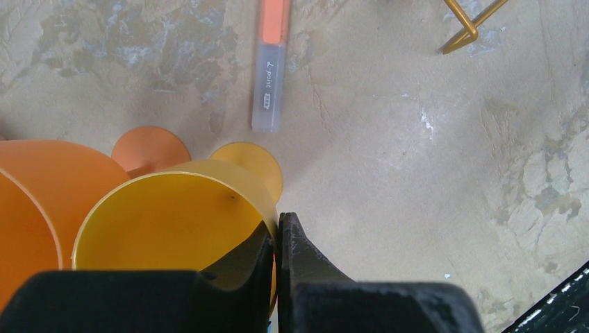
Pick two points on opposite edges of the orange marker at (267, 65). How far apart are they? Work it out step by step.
Physical span ≈ 2.4 cm
Edge pixels: (256, 64), (284, 67)
Apparent span = √((284 - 256)² + (67 - 64)²) = 28 px
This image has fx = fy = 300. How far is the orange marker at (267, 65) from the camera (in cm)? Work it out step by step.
Distance = focal length · physical span / apparent span = 300 · 2.4 / 28 = 25.7 cm
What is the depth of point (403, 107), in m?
0.270
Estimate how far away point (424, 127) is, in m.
0.274
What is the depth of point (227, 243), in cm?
17.4
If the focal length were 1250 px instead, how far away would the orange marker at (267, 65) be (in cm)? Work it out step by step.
Distance = focal length · physical span / apparent span = 1250 · 2.4 / 28 = 107.1 cm
